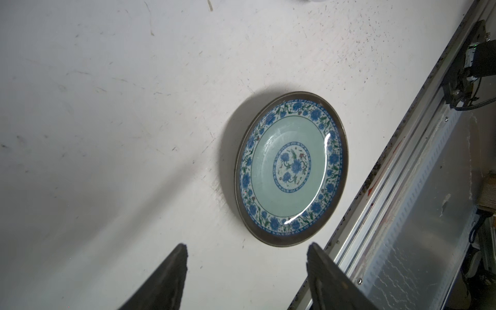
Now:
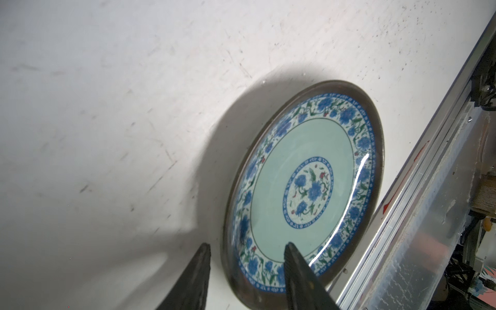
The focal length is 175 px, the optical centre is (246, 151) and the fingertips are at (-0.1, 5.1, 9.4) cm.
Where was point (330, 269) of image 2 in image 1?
[311, 227]
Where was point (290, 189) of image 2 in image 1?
[277, 161]
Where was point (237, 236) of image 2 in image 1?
[242, 184]
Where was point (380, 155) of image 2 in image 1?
[344, 143]
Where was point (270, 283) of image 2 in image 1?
[265, 225]
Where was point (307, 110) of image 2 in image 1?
[285, 109]
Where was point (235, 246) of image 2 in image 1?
[241, 189]
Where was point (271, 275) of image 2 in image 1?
[266, 221]
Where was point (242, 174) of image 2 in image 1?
[244, 142]
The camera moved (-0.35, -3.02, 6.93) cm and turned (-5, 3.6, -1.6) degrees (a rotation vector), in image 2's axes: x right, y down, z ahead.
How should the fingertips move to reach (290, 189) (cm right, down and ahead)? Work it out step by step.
In image 1: (277, 161)
Lens distortion: small
Without the rotation = (277, 161) rotated by (5, -3.6, 1.6) degrees = (266, 146)
Parallax in y = 146 - 189 = -43 px
Pixels from centre = 146 - 151 = -5 px
Depth = (focal length * move down - pixels from centre * move ahead) / parallax = (175 * (-3.02) - (-5) * 6.93) / (-43) = (-528.5 - (-34.65)) / (-43) = -493.85 / (-43) = 11.5 cm
Right of the camera ~ 2.9 cm
Down from the camera ~ 2.3 cm
Offset = (right, down, depth) - fingertips = (2.9, 2.3, 11.5) - (-0.1, 5.1, 9.4) = (3.0, -2.8, 2.1) cm
Would closing now pinch that exact spot? no
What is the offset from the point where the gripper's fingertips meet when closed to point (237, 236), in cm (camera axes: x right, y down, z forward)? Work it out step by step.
In image 1: (242, 184)
Lens distortion: small
Without the rotation = (242, 184) rotated by (5, -3.6, 1.6) degrees = (230, 168)
Parallax in y = 168 - 236 = -68 px
Pixels from centre = 168 - 151 = 17 px
Depth = (focal length * move down - pixels from centre * move ahead) / parallax = (175 * (-3.02) - 17 * 6.93) / (-68) = (-528.5 - 117.81) / (-68) = -646.31 / (-68) = 9.5 cm
Right of the camera ~ -0.5 cm
Down from the camera ~ 4.3 cm
Offset = (right, down, depth) - fingertips = (-0.5, 4.3, 9.5) - (-0.1, 5.1, 9.4) = (-0.4, -0.8, 0.1) cm
Would closing now pinch that exact spot? yes
